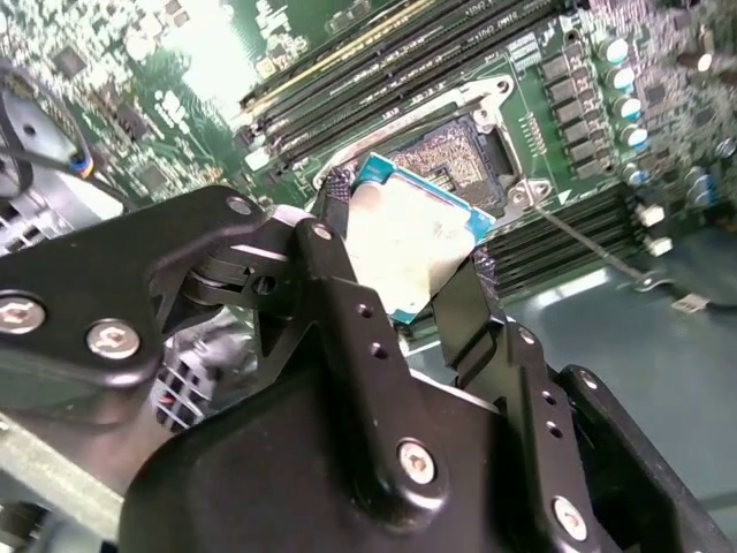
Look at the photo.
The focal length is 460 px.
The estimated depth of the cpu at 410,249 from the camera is 14.6 cm.
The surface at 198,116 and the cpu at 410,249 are 13.0 cm apart.
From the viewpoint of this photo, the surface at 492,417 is 9.0 cm away.
